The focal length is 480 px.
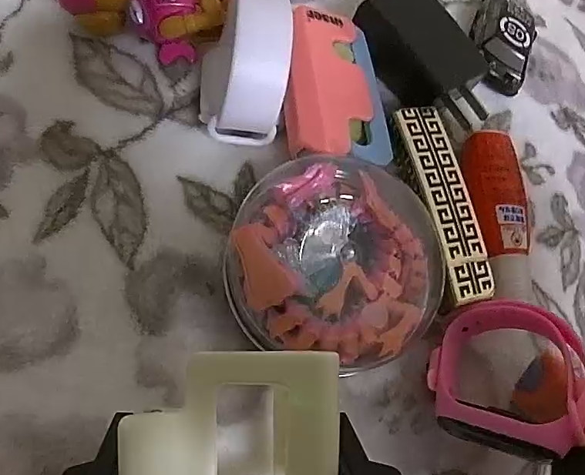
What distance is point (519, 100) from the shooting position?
0.214m

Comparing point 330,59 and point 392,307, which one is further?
point 330,59

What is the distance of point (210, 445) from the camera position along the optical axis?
0.091 m

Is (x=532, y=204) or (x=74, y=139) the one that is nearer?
(x=74, y=139)

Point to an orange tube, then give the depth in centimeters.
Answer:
(499, 184), 17.2 centimeters

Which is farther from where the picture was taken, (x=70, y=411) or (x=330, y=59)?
(x=330, y=59)

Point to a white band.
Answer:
(248, 68)

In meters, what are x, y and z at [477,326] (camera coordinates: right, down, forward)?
(0.067, 0.030, 0.159)

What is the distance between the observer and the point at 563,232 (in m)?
0.195

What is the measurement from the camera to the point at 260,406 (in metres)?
0.100

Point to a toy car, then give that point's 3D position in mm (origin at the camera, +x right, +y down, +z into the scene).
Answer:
(506, 41), at (101, -93, 192)

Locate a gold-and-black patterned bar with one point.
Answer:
(445, 207)

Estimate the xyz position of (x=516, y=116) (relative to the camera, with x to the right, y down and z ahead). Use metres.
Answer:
(0.110, -0.062, 0.210)

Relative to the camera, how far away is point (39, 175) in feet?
0.519

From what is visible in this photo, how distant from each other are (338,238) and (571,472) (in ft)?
0.340

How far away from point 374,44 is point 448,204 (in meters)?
0.074

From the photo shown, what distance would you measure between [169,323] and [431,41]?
15.0 cm

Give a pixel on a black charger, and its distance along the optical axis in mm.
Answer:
(421, 41), 176 mm

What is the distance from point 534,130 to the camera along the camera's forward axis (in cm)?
21.0

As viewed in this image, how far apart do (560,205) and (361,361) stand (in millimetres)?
136

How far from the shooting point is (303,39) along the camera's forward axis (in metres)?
0.166

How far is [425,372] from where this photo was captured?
0.163m

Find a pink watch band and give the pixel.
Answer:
(506,384)
